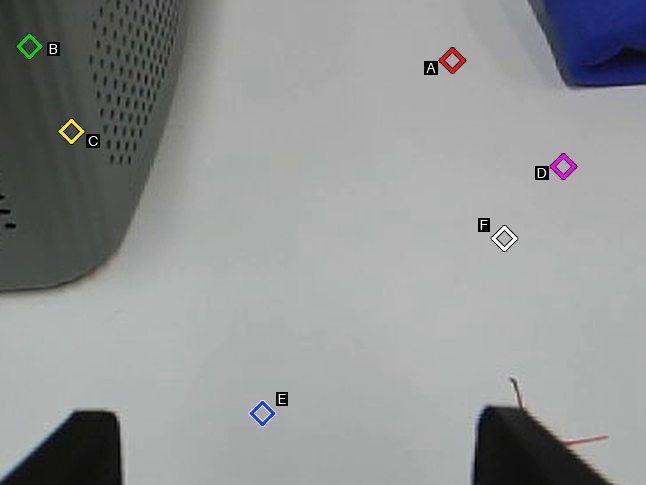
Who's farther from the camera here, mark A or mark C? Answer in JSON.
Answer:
{"estimate": "mark A"}
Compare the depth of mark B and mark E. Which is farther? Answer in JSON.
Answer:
{"estimate": "mark E"}
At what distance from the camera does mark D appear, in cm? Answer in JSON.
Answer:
{"estimate_cm": 51.3}
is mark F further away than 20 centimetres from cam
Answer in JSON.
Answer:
{"estimate": true}
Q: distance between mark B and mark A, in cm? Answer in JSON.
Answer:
{"estimate_cm": 31.2}
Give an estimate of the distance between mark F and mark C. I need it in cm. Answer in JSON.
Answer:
{"estimate_cm": 23.5}
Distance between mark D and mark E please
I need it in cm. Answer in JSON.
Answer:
{"estimate_cm": 23.5}
